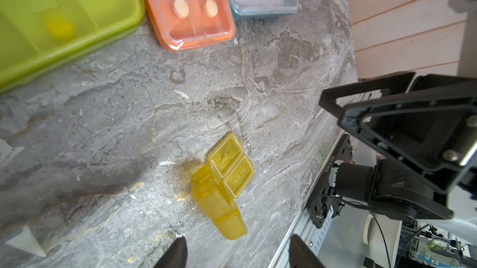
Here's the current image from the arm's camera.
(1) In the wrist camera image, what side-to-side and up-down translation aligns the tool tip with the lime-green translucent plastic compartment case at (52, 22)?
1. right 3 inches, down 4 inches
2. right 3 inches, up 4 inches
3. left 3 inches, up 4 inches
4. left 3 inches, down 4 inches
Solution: 3
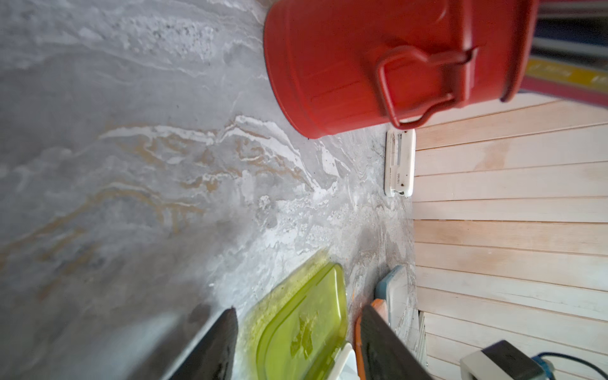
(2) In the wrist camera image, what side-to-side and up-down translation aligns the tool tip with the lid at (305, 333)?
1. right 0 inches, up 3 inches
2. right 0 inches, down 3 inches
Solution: 2
